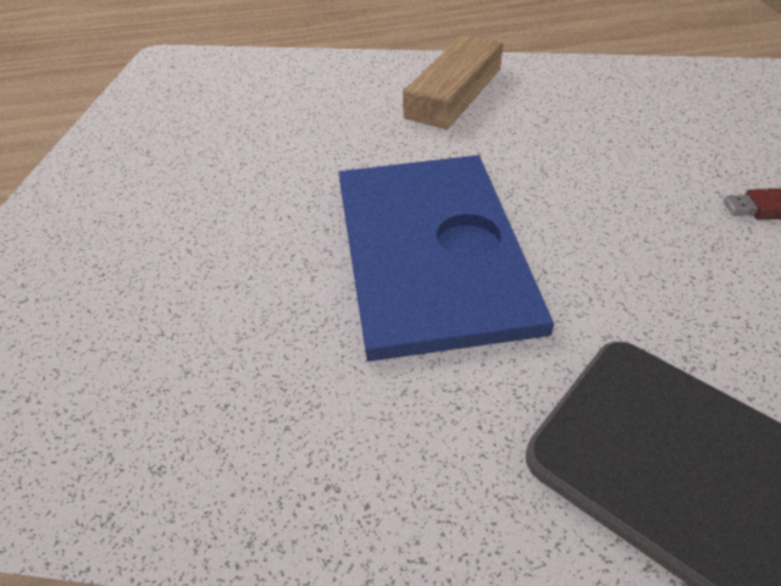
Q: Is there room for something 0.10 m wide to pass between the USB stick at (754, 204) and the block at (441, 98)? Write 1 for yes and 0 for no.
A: 1
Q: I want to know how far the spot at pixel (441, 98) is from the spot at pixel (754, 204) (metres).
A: around 0.18 m
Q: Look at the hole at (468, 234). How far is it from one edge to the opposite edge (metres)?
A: around 0.03 m
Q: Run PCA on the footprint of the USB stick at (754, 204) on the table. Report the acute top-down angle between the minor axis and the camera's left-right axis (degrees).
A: around 90°
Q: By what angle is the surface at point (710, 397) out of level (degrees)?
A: around 0°
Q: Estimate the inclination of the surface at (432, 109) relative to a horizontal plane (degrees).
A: around 90°
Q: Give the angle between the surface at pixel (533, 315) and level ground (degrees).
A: around 0°
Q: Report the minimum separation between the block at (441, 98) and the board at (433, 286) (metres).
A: around 0.04 m
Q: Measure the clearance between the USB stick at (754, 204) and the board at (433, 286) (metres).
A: around 0.12 m
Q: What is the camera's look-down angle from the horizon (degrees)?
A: around 47°
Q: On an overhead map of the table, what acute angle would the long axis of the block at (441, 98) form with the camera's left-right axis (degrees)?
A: around 61°
